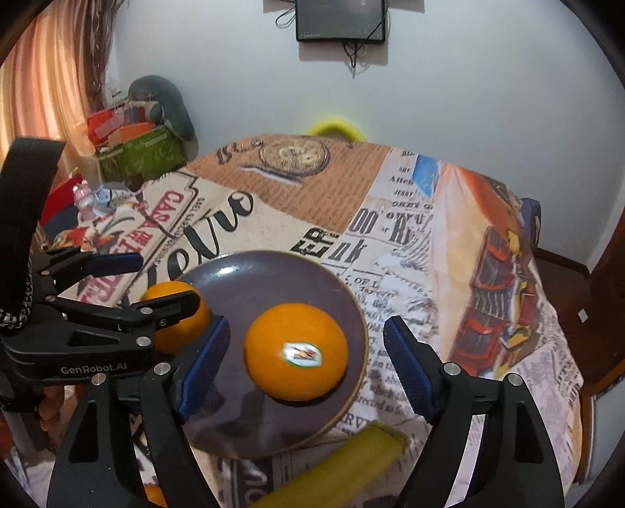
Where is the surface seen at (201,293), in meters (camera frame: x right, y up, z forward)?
(-0.100, -0.033, 0.217)

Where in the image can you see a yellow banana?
[336,469]

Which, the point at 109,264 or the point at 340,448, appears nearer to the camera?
the point at 340,448

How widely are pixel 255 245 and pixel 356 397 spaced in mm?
211

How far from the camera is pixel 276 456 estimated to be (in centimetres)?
12.0

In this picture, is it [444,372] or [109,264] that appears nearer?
[444,372]

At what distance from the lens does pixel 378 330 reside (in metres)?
0.19

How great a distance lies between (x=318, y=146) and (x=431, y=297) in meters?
0.37

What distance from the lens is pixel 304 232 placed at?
0.32m

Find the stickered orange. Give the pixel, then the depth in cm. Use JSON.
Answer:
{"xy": [296, 353], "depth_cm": 12.6}

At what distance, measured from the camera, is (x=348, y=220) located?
1.107 ft

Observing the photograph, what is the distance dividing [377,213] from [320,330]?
25.5 centimetres

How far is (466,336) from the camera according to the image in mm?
170

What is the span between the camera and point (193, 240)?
27.9 centimetres

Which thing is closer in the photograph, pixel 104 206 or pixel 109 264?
pixel 109 264

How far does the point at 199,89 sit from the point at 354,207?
1350 millimetres

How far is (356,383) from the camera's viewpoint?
144mm

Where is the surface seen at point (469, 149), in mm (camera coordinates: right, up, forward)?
(803, 538, 890)

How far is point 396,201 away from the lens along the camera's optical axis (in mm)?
351
